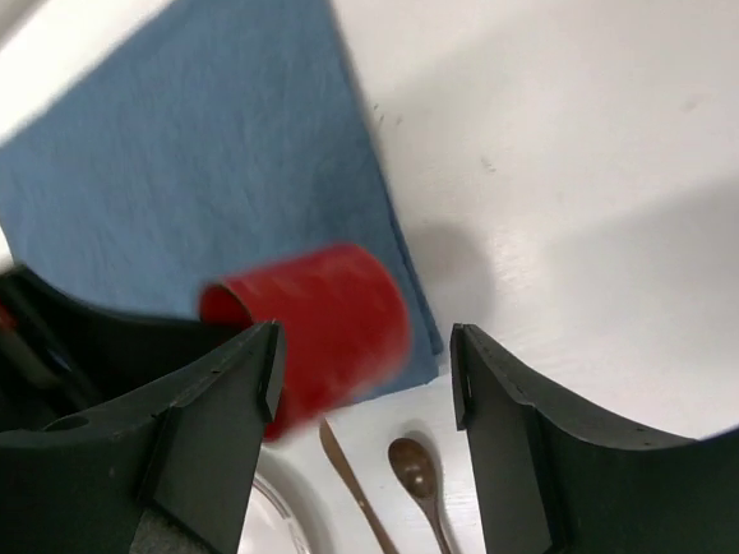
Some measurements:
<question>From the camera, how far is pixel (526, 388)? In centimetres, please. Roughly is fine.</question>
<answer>9</answer>
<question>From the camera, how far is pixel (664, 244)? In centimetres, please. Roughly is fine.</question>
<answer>29</answer>
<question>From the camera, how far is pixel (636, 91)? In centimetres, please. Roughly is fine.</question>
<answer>29</answer>
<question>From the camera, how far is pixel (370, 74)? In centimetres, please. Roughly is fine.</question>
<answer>37</answer>
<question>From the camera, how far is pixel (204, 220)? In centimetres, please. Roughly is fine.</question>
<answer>45</answer>
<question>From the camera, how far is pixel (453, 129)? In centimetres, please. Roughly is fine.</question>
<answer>34</answer>
